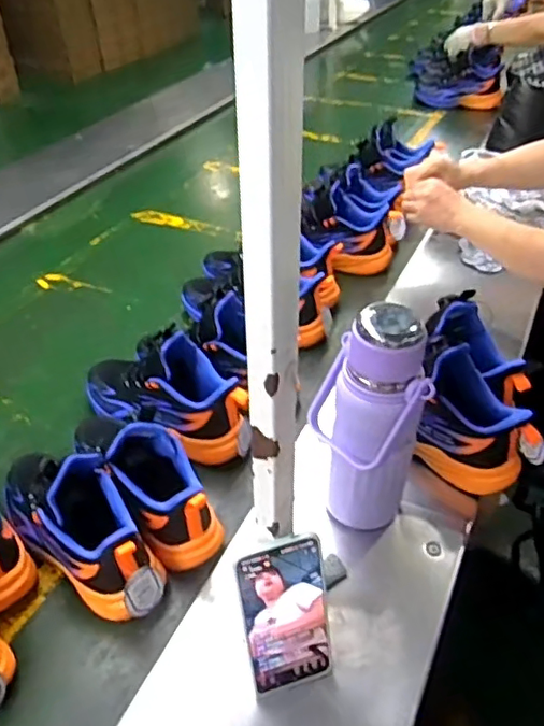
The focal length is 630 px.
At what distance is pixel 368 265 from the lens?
115.4 centimetres

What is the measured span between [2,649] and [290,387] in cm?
40.6

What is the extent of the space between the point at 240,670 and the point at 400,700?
0.151 metres

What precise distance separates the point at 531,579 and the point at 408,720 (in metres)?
1.024

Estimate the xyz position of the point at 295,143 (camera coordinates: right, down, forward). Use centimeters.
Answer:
(1.3, -11.7, 34.2)

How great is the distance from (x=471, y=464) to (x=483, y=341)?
16.4 cm

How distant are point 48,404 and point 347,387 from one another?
499mm

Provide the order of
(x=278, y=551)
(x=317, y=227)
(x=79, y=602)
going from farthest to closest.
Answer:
1. (x=317, y=227)
2. (x=79, y=602)
3. (x=278, y=551)

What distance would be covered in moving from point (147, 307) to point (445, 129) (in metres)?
1.414

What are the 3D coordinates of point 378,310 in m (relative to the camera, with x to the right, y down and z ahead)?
(0.101, -0.049, 0.592)

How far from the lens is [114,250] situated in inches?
49.89

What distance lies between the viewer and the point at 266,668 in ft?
1.798

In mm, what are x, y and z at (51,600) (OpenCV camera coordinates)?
(-240, 258, 676)

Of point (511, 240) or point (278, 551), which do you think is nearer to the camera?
point (278, 551)

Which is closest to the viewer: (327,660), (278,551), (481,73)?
(278,551)

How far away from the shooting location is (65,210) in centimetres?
142.1

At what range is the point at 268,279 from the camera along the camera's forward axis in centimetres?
36.6

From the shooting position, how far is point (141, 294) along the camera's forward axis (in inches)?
45.24

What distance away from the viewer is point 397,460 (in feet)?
2.092

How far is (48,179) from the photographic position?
157.6cm

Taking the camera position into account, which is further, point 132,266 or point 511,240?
point 132,266

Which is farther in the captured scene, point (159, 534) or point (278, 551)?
point (159, 534)

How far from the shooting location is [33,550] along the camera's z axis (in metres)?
0.693
